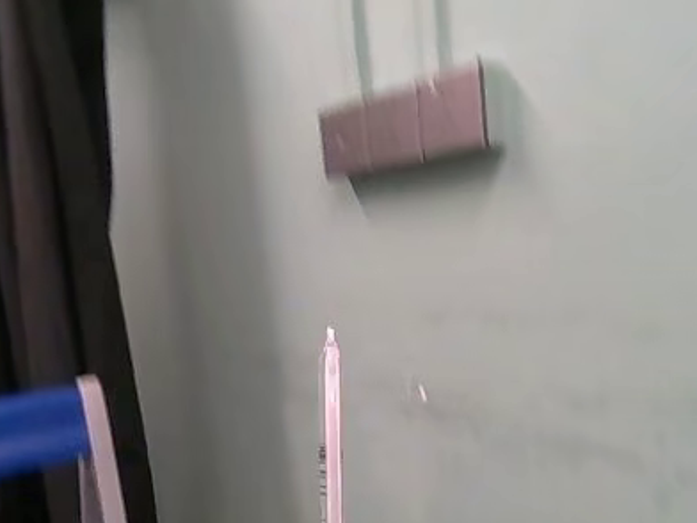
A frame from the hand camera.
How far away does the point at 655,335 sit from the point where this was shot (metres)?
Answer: 0.671
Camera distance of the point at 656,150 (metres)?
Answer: 0.663
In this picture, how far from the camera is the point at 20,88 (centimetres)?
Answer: 98.8
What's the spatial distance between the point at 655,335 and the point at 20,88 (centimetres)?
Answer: 87.7
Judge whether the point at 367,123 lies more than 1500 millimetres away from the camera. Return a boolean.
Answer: false
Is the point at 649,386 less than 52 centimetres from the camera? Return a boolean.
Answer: false
